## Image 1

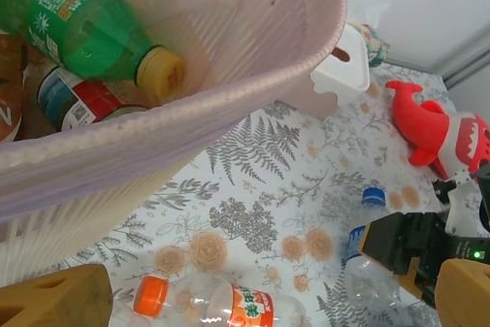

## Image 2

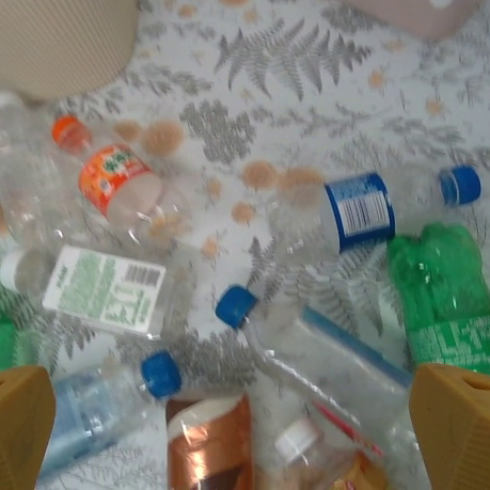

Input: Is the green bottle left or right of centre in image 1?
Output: left
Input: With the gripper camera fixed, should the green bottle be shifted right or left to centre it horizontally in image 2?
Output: left
